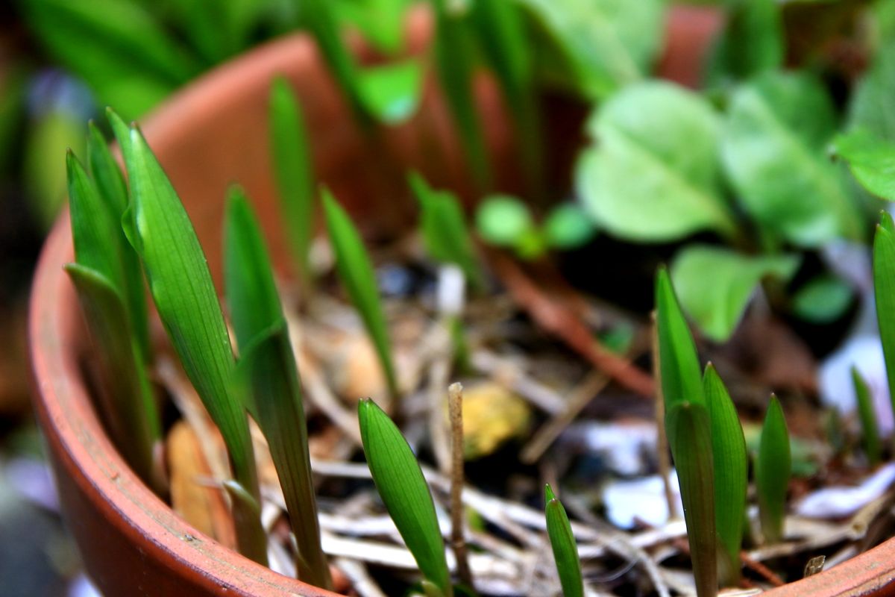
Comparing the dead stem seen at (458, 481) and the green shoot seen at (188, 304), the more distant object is the dead stem.
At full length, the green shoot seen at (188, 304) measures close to 10.3 centimetres.
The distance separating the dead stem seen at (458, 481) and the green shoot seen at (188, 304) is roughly 8.8 centimetres.
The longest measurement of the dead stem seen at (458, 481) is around 5.1 centimetres.
